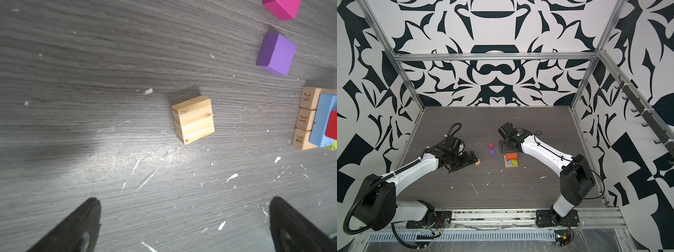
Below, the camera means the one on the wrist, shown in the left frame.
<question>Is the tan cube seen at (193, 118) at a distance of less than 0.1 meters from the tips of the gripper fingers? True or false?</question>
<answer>True.</answer>
